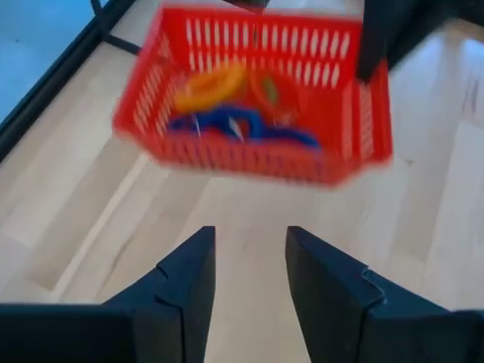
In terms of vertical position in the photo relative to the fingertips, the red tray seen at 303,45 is further up.
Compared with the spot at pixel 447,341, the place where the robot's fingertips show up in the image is higher.
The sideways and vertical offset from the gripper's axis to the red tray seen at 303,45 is 50 mm to the right and 70 mm up.
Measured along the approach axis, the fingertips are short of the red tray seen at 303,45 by 159 mm.
